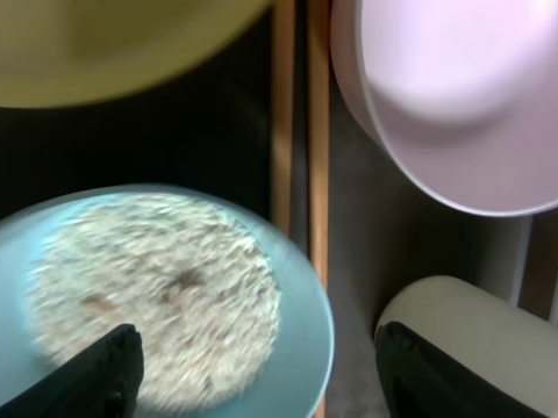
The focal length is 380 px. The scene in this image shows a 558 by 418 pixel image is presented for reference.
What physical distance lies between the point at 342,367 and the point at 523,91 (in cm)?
14.7

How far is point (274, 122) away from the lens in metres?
0.142

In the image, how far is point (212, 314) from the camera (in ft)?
0.508

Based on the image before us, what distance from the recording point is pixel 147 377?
157 millimetres

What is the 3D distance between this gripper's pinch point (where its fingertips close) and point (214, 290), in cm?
6.0

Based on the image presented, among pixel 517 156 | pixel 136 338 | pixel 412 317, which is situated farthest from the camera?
pixel 412 317

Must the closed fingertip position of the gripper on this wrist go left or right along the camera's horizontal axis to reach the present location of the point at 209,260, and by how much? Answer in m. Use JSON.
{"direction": "left", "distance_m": 0.021}

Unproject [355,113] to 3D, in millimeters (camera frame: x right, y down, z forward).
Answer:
(27, -35, 139)

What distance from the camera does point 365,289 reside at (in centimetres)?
17.9

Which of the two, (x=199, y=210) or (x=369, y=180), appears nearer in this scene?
(x=199, y=210)

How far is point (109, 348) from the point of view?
75 mm

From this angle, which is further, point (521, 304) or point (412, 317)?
point (521, 304)

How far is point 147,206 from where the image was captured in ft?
0.438

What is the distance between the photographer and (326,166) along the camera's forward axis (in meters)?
0.153

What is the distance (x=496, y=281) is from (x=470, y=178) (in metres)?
0.089

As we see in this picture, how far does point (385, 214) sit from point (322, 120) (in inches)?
2.04

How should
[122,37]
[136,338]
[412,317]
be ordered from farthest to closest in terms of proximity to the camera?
[412,317], [122,37], [136,338]

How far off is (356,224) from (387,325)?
77 mm

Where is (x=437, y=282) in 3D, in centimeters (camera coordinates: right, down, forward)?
(7.4, 3.4, 18.0)

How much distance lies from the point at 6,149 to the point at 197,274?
3.13 inches

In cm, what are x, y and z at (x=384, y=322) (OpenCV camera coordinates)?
(4.9, 5.3, 18.1)

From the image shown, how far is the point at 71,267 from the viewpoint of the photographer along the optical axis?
13.4cm

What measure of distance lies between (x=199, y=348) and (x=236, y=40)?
0.404 feet

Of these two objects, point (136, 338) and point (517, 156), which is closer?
point (136, 338)

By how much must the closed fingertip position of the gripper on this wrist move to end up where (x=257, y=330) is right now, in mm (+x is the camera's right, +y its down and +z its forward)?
(-3, 18, 67)

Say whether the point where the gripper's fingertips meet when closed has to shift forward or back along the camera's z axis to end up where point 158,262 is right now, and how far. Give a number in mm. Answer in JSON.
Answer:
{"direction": "forward", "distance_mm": 47}

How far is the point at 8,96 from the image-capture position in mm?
114
